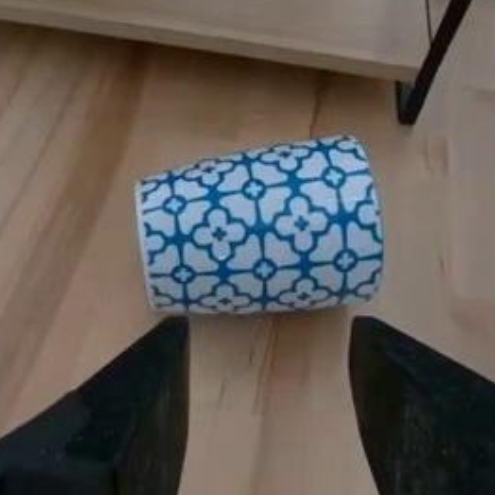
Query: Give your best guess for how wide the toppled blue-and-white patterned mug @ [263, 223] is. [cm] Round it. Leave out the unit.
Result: 7
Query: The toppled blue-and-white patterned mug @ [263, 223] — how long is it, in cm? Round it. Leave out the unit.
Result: 11
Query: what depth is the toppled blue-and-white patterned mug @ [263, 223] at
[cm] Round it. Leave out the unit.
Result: 26
